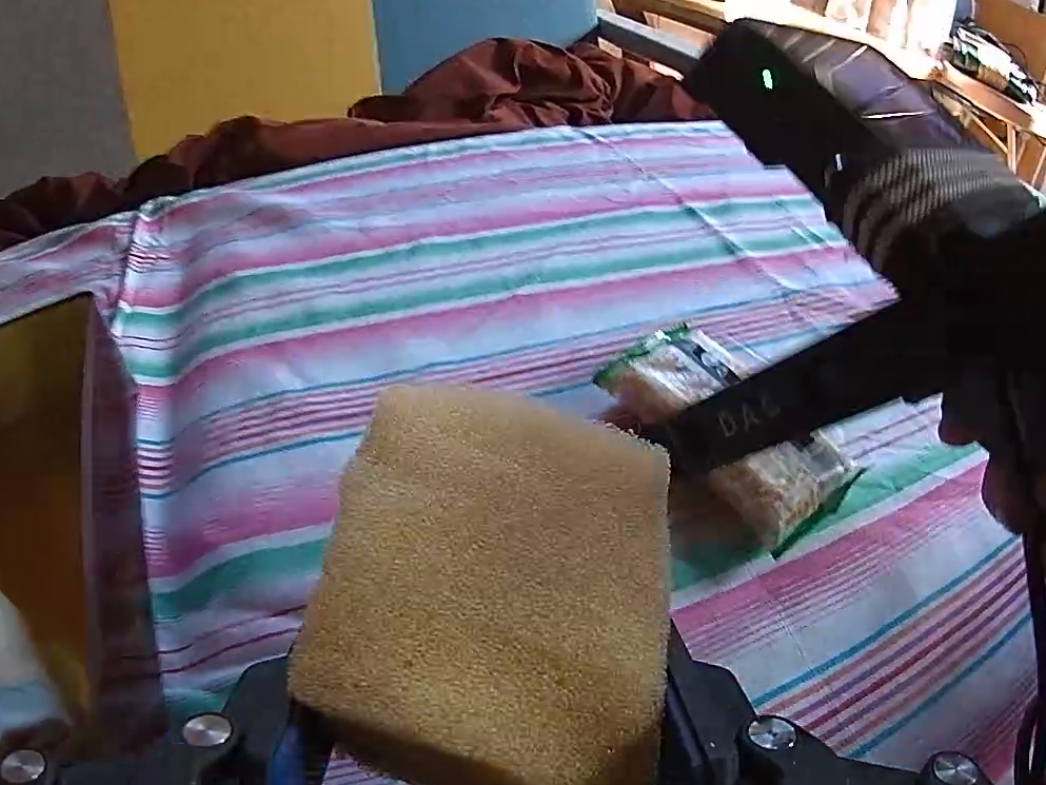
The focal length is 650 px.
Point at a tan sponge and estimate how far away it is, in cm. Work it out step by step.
Pixel: (491, 616)
Opposite edges: (325, 554), (666, 653)
Apparent size = sqrt((666 - 325)**2 + (653 - 554)**2) = 355 px
Actual size ~ 5.3 cm
Distance from the camera = focal length * actual size / apparent size = 650 * 5.3 / 355 = 9.7 cm
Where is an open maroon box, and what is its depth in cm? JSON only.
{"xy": [112, 522], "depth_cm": 17.3}
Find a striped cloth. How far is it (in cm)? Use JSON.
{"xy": [449, 248], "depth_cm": 34.7}
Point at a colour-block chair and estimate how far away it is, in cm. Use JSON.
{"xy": [238, 5], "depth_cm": 71.5}
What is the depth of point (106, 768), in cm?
6.8
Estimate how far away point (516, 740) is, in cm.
8.1
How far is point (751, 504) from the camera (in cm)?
20.3
